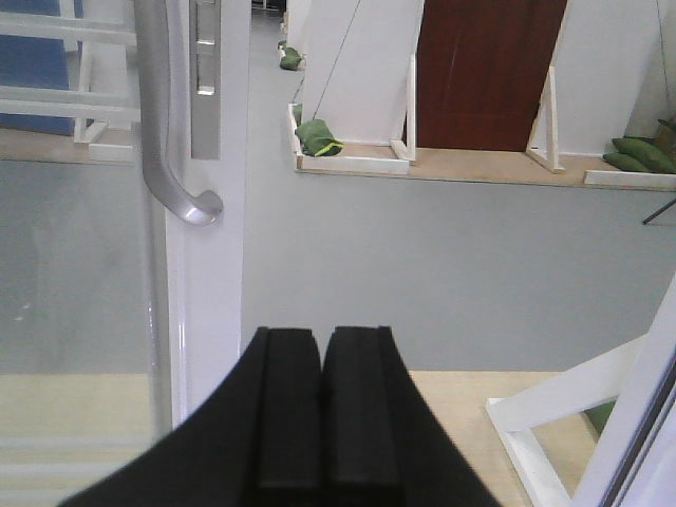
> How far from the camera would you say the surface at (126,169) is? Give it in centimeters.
Approximately 50.3 centimeters.
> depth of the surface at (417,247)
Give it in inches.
Approximately 85.3 inches.
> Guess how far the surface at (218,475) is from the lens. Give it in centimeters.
Approximately 6.9 centimeters.
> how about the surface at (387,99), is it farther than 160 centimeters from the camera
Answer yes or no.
Yes.
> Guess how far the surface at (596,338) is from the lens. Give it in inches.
Approximately 67.9 inches.
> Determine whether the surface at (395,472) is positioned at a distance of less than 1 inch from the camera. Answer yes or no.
No.
